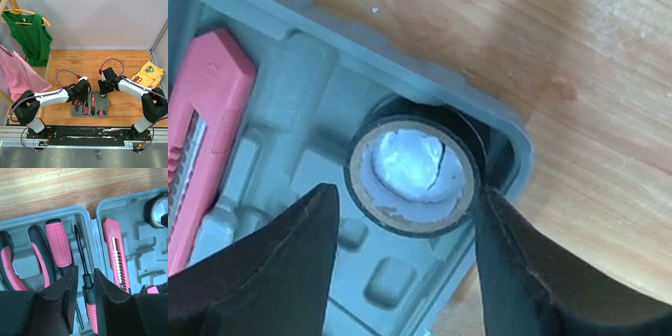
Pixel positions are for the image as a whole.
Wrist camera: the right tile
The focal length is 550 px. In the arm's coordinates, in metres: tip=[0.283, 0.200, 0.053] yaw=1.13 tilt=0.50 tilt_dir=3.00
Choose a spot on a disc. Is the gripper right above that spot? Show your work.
Disc: at (412, 172)
Where the gripper would land: (417, 168)
Gap right in the picture: about -0.001 m
Gap up in the picture: about -0.002 m
Picture right, in the arm's axes = (cos(yaw), sin(yaw)) = (cos(1.13), sin(1.13)) = (0.427, 0.904)
Picture up, in the arm's axes = (-sin(yaw), cos(yaw)) = (-0.904, 0.427)
Move = gap right * picture right + gap up * picture up = -0.001 * (0.427, 0.904) + (-0.002) * (-0.904, 0.427) = (0.001, -0.002) m
Target = tip + move = (0.283, 0.200) + (0.001, -0.002) = (0.284, 0.198) m
Length of the move = sqrt(0.001^2 + (-0.002)^2) = 0.002 m
Lined up (within 0.02 m)? 0.002 < 0.02, so yes
